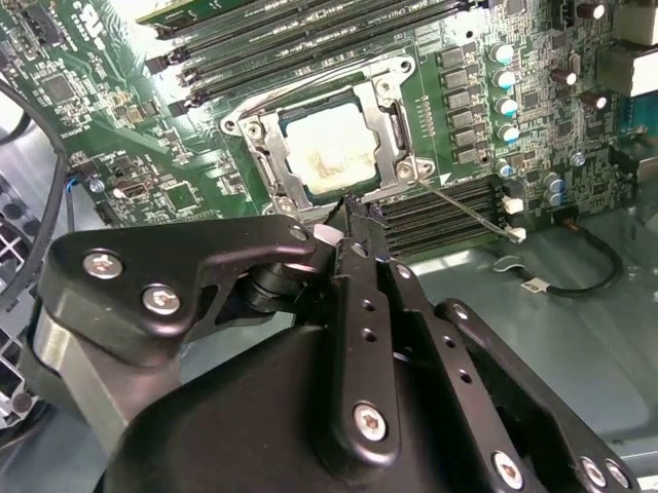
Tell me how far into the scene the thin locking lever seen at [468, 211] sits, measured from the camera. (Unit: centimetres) 24.0 centimeters.
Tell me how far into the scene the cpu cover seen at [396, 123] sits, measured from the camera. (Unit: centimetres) 20.8 centimeters.
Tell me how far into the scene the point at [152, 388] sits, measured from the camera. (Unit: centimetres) 6.6 centimeters.
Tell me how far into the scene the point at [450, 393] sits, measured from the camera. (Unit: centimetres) 7.6 centimeters.
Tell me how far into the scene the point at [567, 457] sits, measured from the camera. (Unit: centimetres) 7.7 centimeters.
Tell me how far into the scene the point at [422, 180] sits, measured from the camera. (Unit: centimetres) 23.0 centimeters.
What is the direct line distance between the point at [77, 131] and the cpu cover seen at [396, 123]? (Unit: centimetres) 16.8 centimeters.
